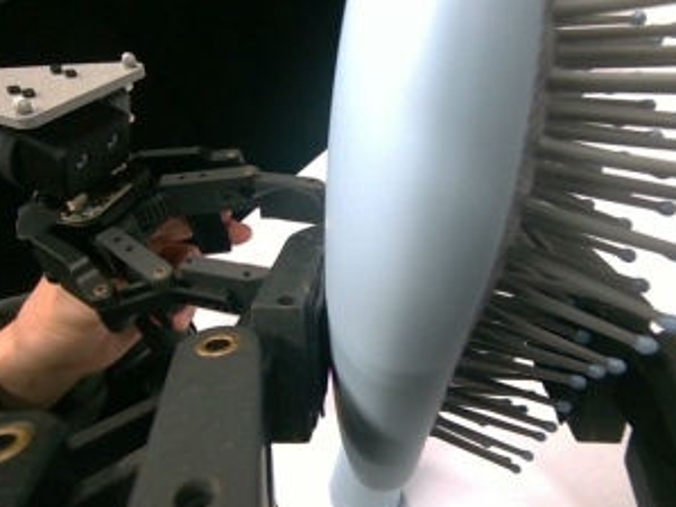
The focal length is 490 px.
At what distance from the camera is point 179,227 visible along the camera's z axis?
0.279m

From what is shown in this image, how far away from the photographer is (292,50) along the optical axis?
1163mm

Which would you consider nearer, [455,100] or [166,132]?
[455,100]

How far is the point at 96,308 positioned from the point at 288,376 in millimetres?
147

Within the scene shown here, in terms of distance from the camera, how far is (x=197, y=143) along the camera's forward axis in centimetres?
111.9

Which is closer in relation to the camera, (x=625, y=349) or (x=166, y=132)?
(x=625, y=349)

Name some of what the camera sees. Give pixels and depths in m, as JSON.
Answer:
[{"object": "bristles", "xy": [611, 195], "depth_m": 0.065}]

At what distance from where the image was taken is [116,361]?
30.1 centimetres

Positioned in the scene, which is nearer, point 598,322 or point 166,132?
point 598,322

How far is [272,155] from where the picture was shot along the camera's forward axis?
1212mm

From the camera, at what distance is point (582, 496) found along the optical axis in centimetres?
16.7

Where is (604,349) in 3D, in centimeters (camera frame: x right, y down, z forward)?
(4.2, 1.5, 7.4)

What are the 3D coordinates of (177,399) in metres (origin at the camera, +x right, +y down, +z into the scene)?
(-0.020, 0.019, 0.065)

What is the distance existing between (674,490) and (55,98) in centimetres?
24.0

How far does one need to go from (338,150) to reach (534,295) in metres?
0.038

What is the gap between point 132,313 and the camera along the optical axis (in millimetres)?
209

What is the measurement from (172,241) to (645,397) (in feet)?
0.847

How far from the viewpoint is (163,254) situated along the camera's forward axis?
0.925 feet
